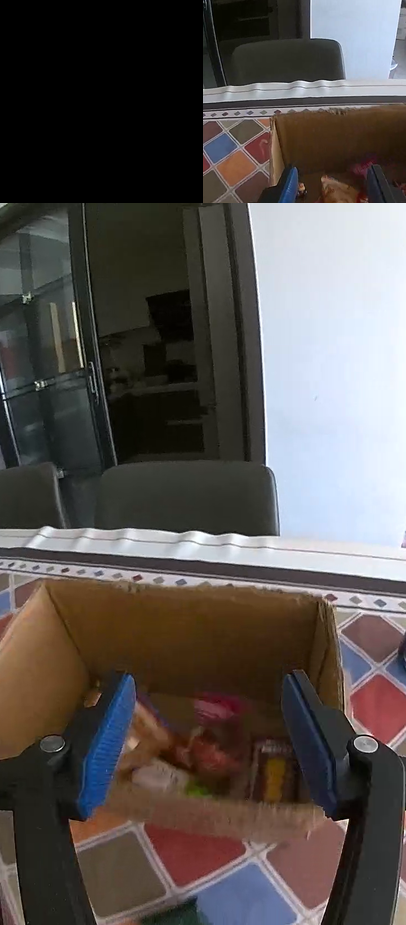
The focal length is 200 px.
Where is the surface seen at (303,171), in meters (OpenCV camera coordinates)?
(-0.003, 0.117, 0.328)

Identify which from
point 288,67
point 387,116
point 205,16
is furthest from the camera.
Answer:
point 205,16

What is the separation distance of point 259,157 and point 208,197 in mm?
133

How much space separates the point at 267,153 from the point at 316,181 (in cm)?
12.7

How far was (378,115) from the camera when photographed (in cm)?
26.7

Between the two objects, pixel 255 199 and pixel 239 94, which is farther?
pixel 239 94

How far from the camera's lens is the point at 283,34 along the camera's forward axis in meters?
1.51

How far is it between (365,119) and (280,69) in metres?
0.43

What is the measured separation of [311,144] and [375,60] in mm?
1267

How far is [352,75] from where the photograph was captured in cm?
146.3

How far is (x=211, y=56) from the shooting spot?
4.772ft

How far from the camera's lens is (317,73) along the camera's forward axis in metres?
0.65

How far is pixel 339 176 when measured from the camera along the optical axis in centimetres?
33.3

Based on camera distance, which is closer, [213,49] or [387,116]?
[387,116]

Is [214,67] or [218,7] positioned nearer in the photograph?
[214,67]

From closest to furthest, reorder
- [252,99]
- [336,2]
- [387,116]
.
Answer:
[387,116]
[252,99]
[336,2]

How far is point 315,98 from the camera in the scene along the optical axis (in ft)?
1.82

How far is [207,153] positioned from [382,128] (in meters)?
0.36

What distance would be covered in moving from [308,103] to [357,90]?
0.506 feet

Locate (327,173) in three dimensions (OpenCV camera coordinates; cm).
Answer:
(3.8, 12.5, 33.5)

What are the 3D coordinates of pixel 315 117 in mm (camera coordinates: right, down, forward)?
(15, 21, 262)

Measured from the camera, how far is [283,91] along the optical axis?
1.934 feet

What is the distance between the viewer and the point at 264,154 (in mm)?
401
